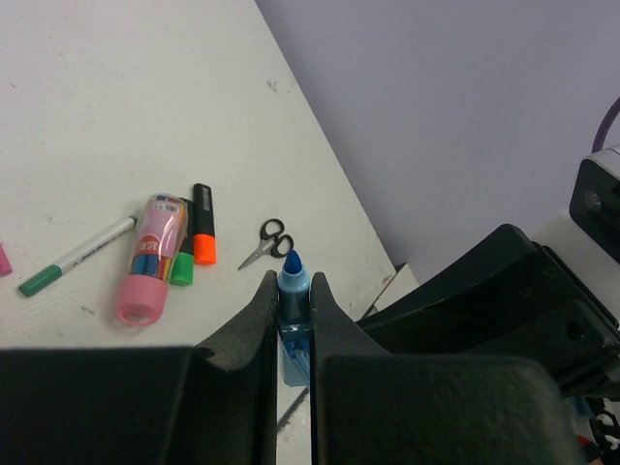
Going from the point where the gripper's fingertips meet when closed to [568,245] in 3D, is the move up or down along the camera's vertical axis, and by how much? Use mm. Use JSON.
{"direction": "up", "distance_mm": 19}

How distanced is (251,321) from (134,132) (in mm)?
422

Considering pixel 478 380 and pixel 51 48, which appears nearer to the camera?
pixel 478 380

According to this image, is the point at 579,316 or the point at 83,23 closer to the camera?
the point at 579,316

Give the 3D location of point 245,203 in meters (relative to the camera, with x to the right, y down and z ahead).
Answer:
(-0.100, -0.045, 0.540)

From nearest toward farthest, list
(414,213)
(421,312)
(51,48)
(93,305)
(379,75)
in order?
(421,312), (93,305), (51,48), (379,75), (414,213)

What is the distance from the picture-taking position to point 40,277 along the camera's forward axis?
0.311 m

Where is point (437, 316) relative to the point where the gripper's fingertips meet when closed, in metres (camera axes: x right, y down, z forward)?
(0.070, 0.017, 0.045)

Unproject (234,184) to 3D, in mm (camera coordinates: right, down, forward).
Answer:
(-115, -72, 538)

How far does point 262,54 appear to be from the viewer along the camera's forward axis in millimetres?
718

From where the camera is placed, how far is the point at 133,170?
422 mm

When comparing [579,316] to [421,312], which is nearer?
[579,316]

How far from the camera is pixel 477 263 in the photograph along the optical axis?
0.618 feet

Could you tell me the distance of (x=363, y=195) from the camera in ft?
2.723

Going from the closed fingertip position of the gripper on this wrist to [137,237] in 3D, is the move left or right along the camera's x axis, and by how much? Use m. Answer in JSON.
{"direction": "left", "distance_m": 0.168}

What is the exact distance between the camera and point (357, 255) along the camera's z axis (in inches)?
28.27

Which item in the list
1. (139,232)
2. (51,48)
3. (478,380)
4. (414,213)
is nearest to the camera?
(478,380)

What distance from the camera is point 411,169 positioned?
0.763m

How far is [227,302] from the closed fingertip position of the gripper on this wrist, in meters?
0.328

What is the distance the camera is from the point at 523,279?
7.24 inches

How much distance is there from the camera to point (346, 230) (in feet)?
2.361

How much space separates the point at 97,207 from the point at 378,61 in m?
0.581

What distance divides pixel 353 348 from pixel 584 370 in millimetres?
136

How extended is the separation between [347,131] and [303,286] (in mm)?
724

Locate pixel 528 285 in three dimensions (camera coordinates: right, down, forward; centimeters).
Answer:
(10.3, 2.4, 18.2)

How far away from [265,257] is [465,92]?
0.466 metres

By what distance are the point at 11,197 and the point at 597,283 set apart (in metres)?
0.424
